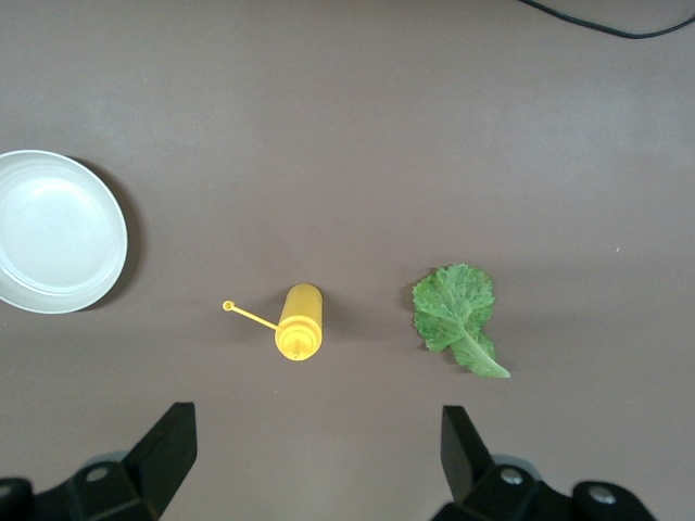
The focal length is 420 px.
[request] Say whether the point at [49, 306] sits closer to the lens than the point at [668, 409] does.
A. Yes
B. No
[reply] A
[request] Say whether the point at [425, 23] sits closer to the lens than the point at [422, 472] does.
A. Yes
B. No
[reply] A
[request] Say whether the point at [415, 35] sits closer to the lens than the point at [362, 419] does.
A. No
B. Yes
[reply] B
